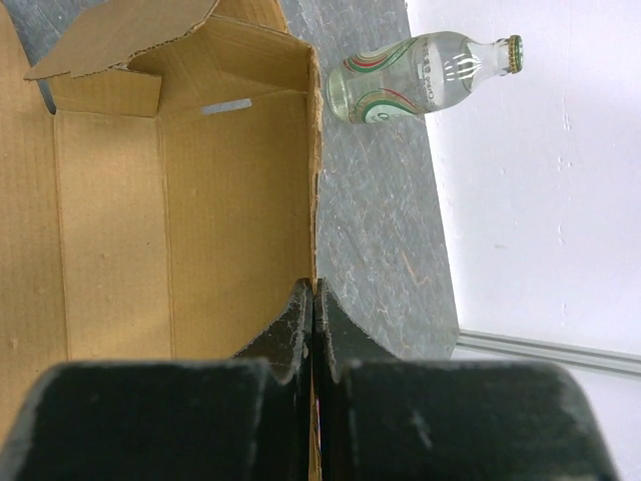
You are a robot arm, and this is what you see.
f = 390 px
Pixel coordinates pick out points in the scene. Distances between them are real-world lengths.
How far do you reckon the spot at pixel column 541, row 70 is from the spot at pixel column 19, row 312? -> 0.598m
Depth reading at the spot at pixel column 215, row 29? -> 0.143m
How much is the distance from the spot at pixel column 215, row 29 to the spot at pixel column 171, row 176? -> 0.085m
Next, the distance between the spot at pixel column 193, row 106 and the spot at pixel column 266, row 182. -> 0.056m
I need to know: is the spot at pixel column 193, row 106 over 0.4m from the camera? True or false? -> False
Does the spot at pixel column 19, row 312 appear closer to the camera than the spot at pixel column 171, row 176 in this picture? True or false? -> True
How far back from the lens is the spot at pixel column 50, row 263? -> 0.180m
